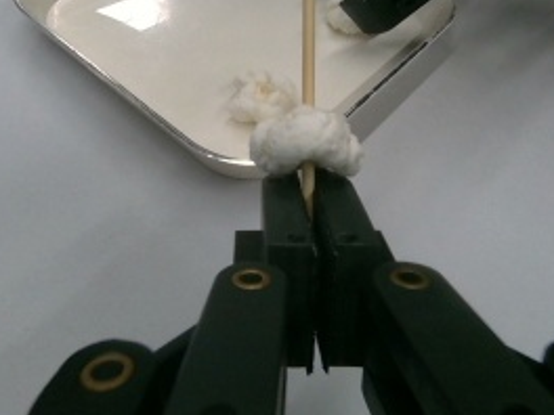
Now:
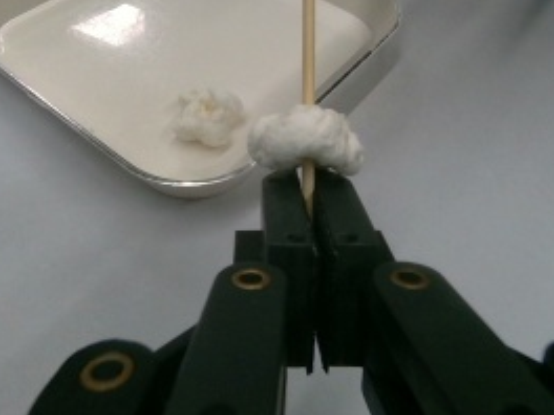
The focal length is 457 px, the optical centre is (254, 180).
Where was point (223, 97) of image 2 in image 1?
[280, 80]
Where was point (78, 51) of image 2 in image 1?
[133, 28]
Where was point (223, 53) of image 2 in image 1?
[276, 38]
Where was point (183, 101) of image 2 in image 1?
[239, 82]
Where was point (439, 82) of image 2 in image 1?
[491, 78]
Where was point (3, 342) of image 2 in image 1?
[65, 306]
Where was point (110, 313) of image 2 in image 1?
[168, 284]
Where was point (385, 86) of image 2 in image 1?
[436, 79]
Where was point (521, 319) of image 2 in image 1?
out of view
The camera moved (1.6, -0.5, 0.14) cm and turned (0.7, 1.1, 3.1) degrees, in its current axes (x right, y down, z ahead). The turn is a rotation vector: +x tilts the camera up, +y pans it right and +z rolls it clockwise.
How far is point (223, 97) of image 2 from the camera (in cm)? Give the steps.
Same point in image 1: (280, 80)
Lens distortion: small
Without the rotation = (280, 80) rotated by (-0.7, -1.1, -3.1) degrees = (266, 85)
Disparity in x = 266 - 223 = 43 px
Pixels from centre = 266 - 254 = 12 px
Depth = (focal length * move right - pixels from centre * move ahead) / disparity = (457 * 1.6 - 12 * 0.14) / 43 = (731.2 - 1.68) / 43 = 729.52 / 43 = 17.0 cm
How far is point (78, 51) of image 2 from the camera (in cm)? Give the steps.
Same point in image 1: (133, 28)
Lens distortion: small
Without the rotation = (133, 28) rotated by (-0.7, -1.1, -3.1) degrees = (116, 40)
Disparity in x = 116 - 78 = 38 px
Pixels from centre = 116 - 254 = -138 px
Depth = (focal length * move right - pixels from centre * move ahead) / disparity = (457 * 1.6 - (-138) * 0.14) / 38 = (731.2 - (-19.32)) / 38 = 750.52 / 38 = 19.8 cm
